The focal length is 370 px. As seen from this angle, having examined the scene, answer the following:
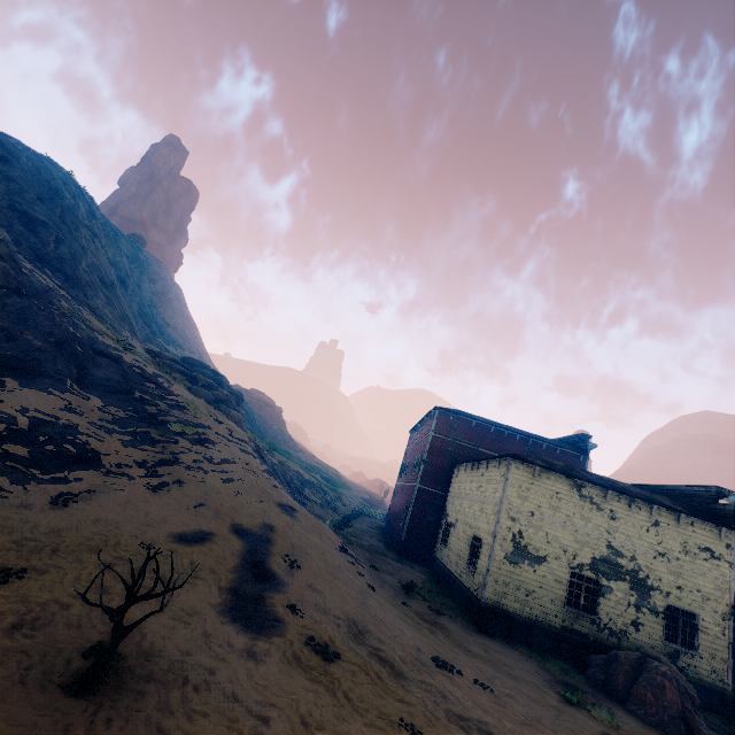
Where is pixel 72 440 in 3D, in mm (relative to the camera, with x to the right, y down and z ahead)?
(-10796, 2673, 13469)

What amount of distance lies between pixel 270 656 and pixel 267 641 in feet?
1.69

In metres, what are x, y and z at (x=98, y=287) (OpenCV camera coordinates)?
(-23.24, -6.89, 31.72)

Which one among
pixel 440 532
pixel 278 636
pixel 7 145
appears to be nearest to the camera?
pixel 278 636

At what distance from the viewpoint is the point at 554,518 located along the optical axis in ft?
52.9

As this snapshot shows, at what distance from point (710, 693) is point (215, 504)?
68.1 ft

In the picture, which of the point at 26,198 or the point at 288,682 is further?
the point at 26,198

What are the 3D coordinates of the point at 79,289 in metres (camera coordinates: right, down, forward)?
(-22.05, -5.94, 28.17)

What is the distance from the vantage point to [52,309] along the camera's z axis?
1944 centimetres

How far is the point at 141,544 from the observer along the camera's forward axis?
33.7 ft

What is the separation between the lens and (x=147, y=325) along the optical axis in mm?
49812

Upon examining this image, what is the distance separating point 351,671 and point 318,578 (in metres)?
4.28

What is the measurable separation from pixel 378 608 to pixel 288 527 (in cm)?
480

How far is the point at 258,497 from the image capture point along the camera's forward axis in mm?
16281

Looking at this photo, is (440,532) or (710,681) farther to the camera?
(440,532)

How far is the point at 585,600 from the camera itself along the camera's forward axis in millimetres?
23266

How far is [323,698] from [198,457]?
12.4 meters

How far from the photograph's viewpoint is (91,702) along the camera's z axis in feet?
16.7

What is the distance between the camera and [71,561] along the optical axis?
859cm

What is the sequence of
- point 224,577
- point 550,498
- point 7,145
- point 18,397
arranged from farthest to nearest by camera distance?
point 7,145
point 550,498
point 18,397
point 224,577

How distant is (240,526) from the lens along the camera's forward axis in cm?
1339

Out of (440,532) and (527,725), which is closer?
(527,725)

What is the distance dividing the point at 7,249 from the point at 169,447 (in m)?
14.5
